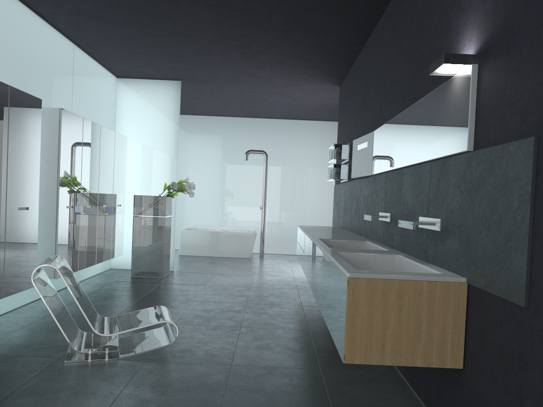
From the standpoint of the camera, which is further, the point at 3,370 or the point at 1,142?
the point at 1,142

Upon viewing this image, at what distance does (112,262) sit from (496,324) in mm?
8100

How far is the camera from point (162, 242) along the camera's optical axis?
8525mm

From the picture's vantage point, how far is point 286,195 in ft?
43.1

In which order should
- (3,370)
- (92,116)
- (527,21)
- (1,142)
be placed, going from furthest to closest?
(92,116) > (1,142) > (3,370) > (527,21)

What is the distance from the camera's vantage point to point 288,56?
744 cm

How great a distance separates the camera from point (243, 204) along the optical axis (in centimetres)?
1313

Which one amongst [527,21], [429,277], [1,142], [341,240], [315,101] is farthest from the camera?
[315,101]

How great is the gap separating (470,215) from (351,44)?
4.57 metres

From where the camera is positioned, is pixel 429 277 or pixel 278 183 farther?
pixel 278 183

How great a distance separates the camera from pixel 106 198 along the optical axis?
25.6 ft

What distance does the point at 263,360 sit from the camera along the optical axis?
14.5ft

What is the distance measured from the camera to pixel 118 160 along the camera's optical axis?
8339mm

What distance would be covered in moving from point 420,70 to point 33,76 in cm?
484

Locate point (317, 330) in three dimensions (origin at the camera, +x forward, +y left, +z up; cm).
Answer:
(553, -54, -137)

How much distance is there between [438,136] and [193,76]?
6.45 meters

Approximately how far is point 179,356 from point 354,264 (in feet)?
6.08

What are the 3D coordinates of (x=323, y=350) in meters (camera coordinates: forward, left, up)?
(4.81, -0.53, -1.39)

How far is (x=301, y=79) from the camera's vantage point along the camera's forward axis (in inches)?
345

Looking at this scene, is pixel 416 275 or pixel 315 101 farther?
pixel 315 101

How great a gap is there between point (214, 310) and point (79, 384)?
2.73m

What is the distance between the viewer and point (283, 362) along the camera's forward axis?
14.4 feet

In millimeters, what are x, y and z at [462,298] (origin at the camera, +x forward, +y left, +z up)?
(2867, -1163, -518)
